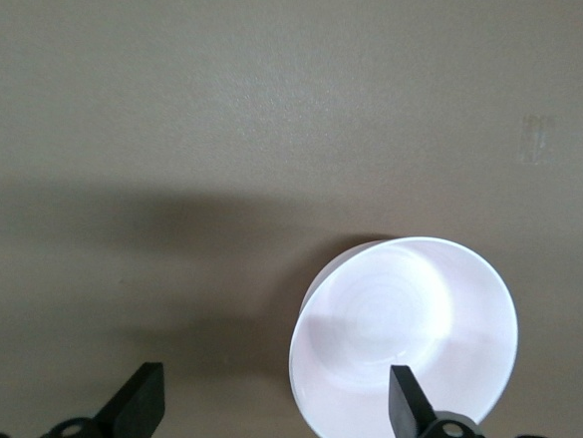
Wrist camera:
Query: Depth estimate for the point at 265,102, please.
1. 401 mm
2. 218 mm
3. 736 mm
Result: 2
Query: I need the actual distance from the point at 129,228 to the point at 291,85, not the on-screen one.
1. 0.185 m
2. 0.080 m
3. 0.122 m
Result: 3
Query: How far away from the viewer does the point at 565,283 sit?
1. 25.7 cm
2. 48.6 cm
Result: 1
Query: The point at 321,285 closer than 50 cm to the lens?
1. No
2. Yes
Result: 2
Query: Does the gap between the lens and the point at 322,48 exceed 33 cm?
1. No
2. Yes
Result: 1
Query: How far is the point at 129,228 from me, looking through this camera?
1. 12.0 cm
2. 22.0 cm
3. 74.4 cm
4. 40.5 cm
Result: 2
